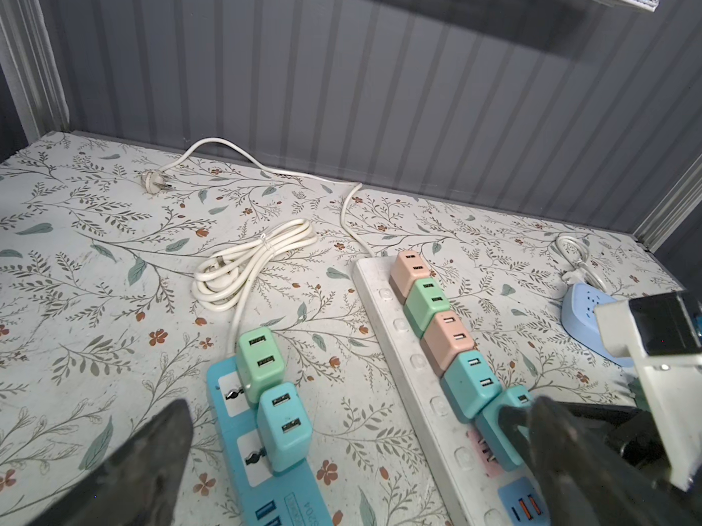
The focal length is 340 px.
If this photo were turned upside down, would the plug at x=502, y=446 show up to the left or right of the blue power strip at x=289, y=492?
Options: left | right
left
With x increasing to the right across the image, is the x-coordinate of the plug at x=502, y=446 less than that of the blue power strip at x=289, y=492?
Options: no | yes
no
